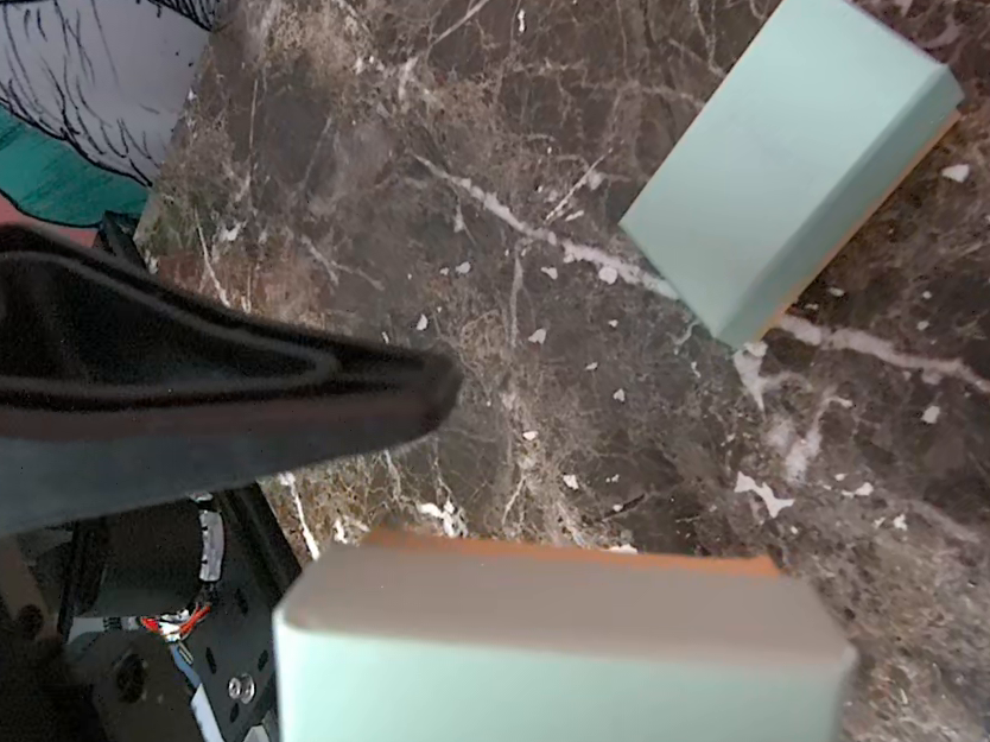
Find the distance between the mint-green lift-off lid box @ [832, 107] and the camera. It's about 20.6 centimetres away.
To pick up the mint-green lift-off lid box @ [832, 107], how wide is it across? Around 5.4 centimetres, I'd say.
